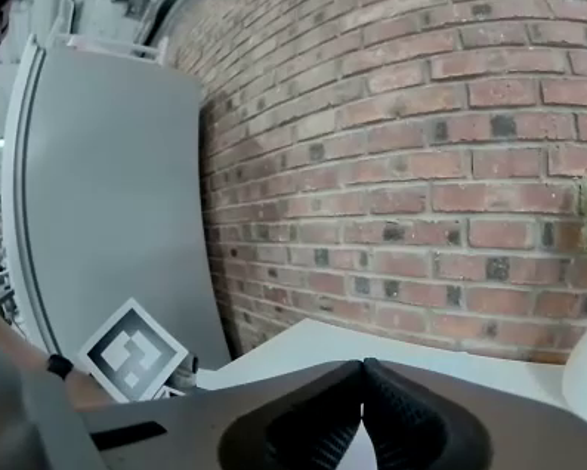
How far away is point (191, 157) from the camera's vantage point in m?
0.738

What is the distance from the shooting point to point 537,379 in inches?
7.10

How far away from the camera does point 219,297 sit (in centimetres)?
94.0

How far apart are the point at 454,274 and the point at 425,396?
0.354 m

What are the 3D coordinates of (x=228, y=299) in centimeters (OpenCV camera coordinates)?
(-26.2, 24.8, 88.8)

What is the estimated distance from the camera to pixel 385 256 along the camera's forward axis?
413 millimetres

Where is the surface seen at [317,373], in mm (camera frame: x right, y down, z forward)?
(8, 61, 90)

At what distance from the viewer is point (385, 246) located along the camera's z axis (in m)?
0.411

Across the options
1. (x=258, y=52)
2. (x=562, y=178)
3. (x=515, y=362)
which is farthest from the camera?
(x=258, y=52)

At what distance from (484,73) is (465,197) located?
22.9cm

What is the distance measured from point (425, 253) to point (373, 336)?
0.743 feet

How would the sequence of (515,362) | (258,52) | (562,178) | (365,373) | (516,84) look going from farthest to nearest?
1. (258,52)
2. (515,362)
3. (516,84)
4. (562,178)
5. (365,373)

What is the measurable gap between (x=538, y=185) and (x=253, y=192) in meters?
0.676

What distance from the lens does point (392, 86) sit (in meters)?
0.358

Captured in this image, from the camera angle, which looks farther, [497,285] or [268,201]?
[268,201]

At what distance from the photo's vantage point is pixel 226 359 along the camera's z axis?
82.3 centimetres

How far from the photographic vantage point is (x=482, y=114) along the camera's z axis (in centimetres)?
25.7

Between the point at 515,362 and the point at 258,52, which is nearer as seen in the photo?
the point at 515,362

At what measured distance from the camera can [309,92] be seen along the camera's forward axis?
1.622 ft

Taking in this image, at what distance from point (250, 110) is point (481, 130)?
2.010 ft

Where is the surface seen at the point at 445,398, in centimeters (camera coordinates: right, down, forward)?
(4.8, 5.7, 5.3)

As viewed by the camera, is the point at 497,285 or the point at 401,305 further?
the point at 401,305

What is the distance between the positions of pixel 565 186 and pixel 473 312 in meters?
0.274
